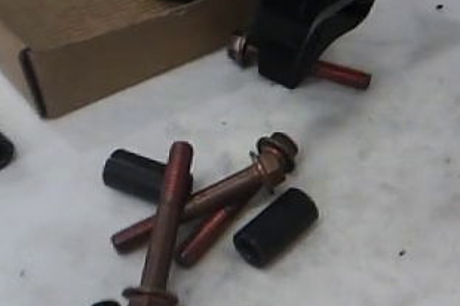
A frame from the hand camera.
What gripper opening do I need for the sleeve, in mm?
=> 18
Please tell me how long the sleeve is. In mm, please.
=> 36
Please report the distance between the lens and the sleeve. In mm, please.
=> 287
